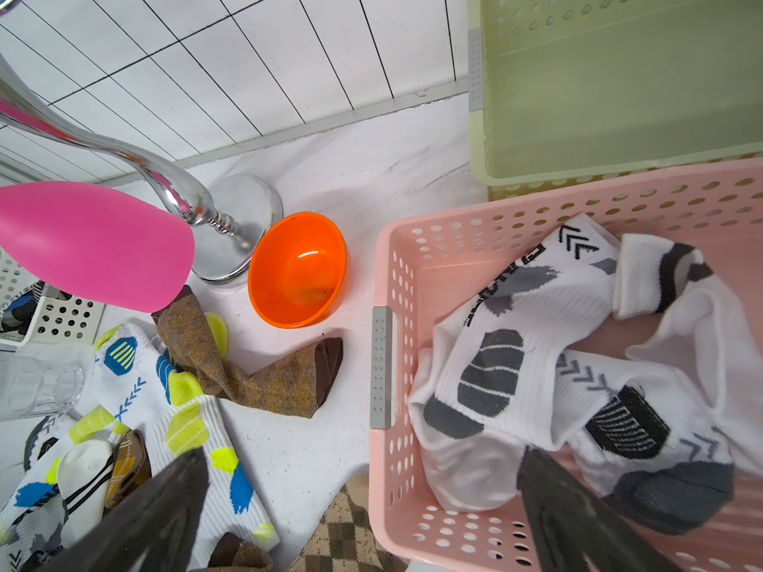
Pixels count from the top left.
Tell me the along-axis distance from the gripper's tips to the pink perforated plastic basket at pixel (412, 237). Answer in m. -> 0.193 m.
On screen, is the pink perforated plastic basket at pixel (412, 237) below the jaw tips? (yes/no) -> No.
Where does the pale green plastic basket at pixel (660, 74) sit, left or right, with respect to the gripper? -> Going by the photo, right.
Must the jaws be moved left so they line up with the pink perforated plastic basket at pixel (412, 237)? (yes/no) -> No
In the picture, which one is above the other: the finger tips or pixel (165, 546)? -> In the picture, the finger tips are above pixel (165, 546).
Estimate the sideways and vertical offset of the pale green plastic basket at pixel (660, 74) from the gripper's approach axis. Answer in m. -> It's 0.263 m to the right and 0.118 m up in the gripper's frame.
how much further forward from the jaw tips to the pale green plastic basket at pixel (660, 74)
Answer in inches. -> Still 10.7 in.
